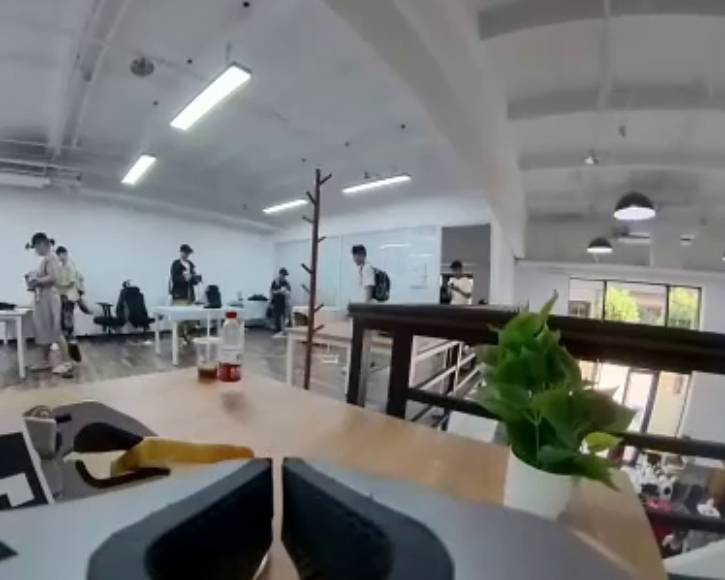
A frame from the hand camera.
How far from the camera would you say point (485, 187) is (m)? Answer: That's 3.012m.
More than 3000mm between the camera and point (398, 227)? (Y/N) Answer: Y.
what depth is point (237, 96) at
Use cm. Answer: Close to 327.6cm.
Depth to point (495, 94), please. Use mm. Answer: Depth: 3486mm.
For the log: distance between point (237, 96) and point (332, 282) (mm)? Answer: About 4136mm.
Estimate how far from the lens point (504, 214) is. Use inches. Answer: The camera is 158.7in from point (504, 214).
